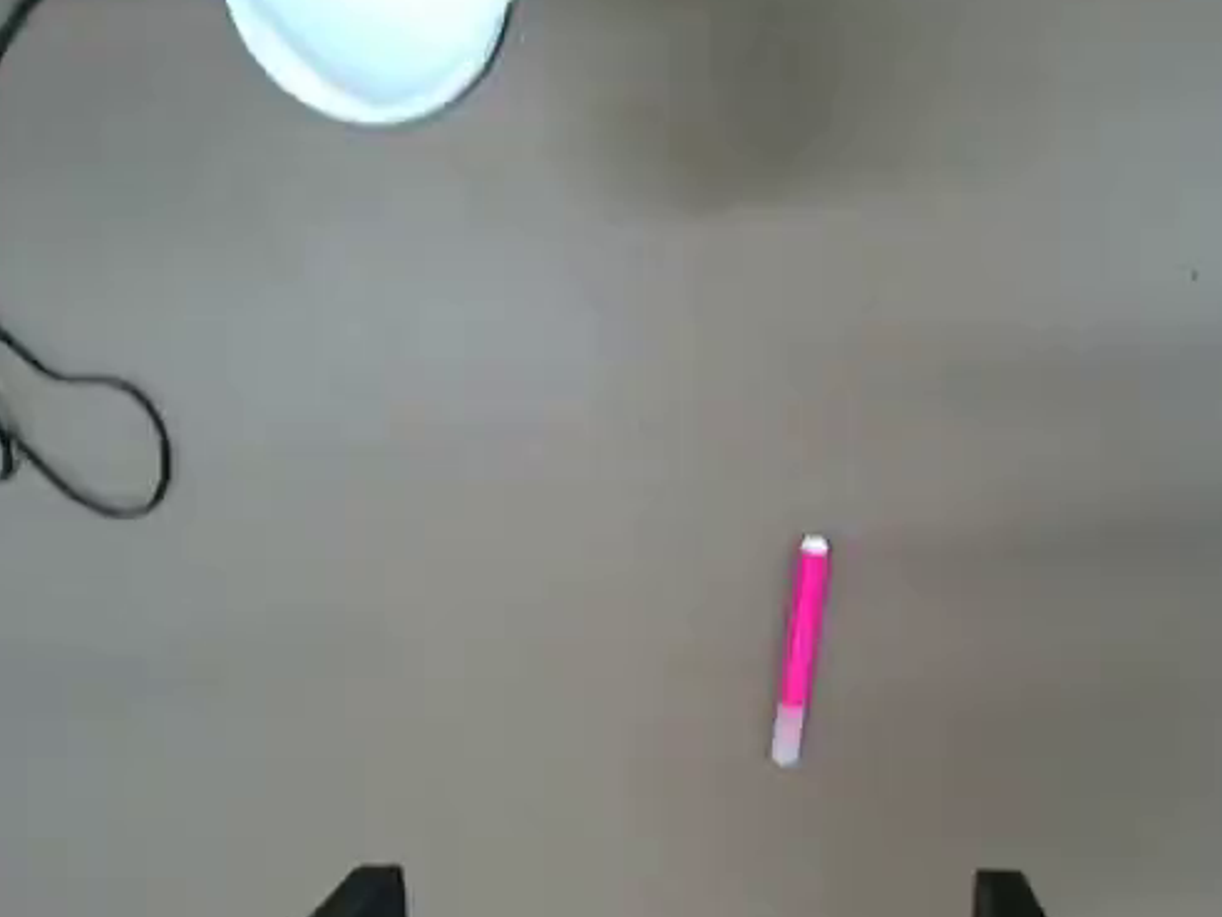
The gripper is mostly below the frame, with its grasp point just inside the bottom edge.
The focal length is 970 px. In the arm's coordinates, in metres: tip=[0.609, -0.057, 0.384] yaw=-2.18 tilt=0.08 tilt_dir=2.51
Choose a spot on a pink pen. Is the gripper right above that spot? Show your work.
Pink pen: at (798, 649)
Spot straight below the gripper: (745, 523)
Error right in the picture: about 0.029 m
Error up in the picture: about -0.069 m
Picture right, in the arm's axes = (cos(yaw), sin(yaw)) = (cos(-2.18), sin(-2.18)) = (-0.572, -0.820)
Picture up, in the arm's axes = (-sin(yaw), cos(yaw)) = (0.820, -0.572)
Move = error right * picture right + error up * picture up = 0.029 * (-0.572, -0.820) + (-0.069) * (0.820, -0.572) = (-0.073, 0.016) m
New position = tip + move = (0.609, -0.057) + (-0.073, 0.016) = (0.536, -0.041) m
Distance to move = sqrt((-0.073)^2 + 0.016^2) = 0.075 m
Lined up (within 0.02 m)? 0.075 >= 0.02, so no
